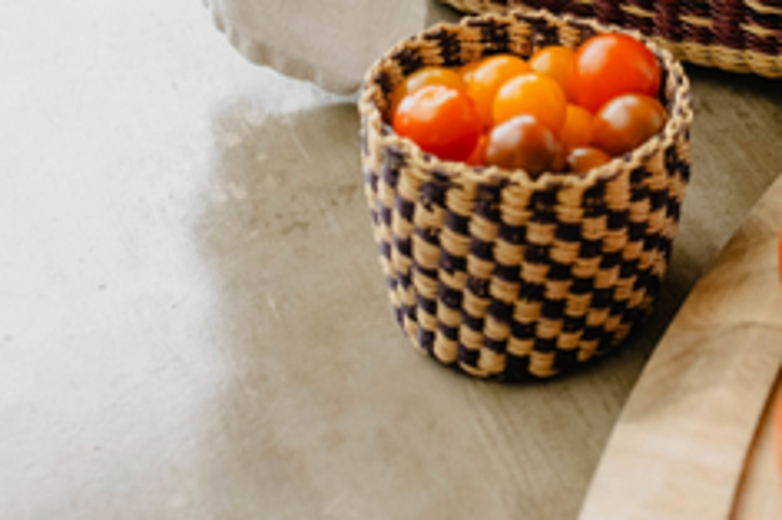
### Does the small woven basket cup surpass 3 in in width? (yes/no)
Yes.

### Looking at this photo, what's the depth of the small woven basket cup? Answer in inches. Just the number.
31.9

